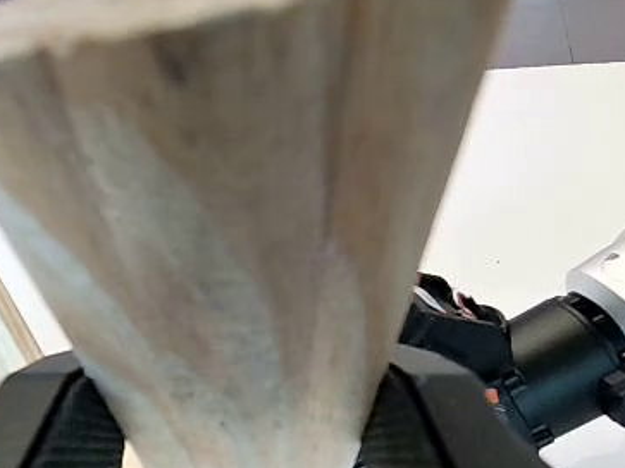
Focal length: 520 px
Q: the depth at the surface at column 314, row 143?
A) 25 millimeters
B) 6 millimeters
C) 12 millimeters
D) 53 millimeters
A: D) 53 millimeters
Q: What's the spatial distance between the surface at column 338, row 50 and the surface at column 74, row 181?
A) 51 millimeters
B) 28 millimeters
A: B) 28 millimeters
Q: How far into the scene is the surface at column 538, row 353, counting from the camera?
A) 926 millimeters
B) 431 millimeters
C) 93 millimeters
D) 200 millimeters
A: D) 200 millimeters
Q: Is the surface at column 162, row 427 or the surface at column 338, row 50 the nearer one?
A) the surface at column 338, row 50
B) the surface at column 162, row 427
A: A) the surface at column 338, row 50
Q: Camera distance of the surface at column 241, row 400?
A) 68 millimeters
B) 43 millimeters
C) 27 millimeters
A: A) 68 millimeters
